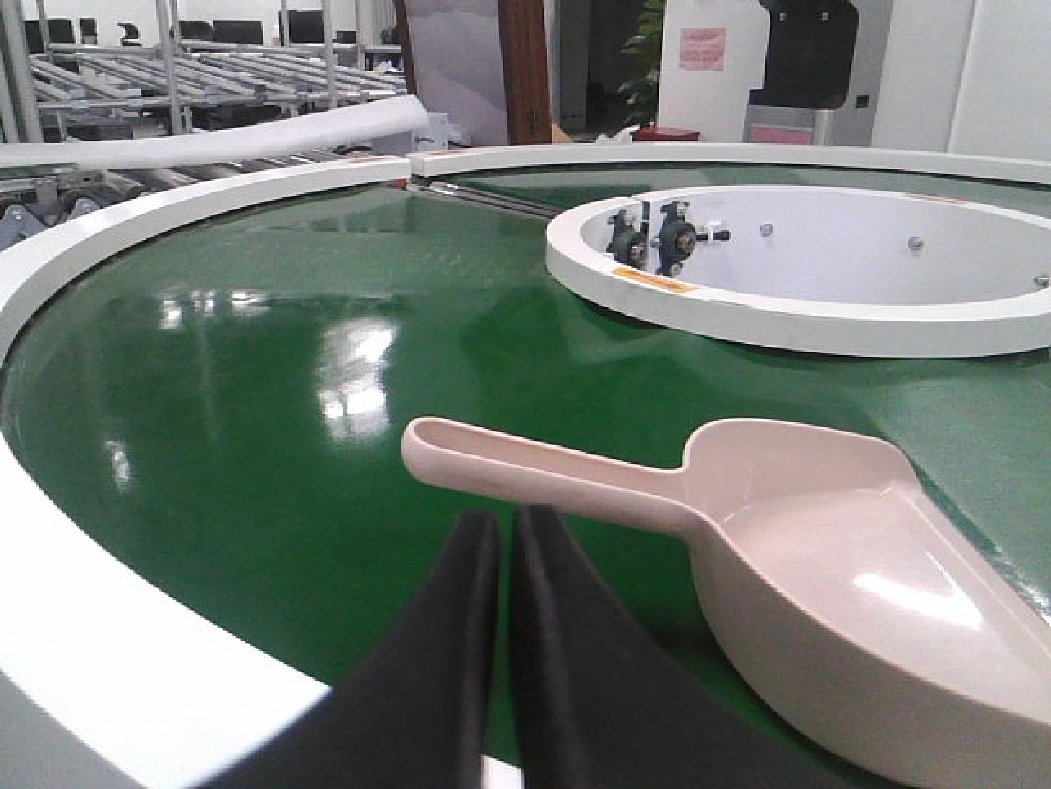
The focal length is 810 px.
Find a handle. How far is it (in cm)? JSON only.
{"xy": [447, 452], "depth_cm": 31.6}
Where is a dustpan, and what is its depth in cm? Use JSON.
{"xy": [851, 607], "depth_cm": 37.2}
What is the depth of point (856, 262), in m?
1.16
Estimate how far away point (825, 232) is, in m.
1.17
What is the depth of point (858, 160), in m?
1.63
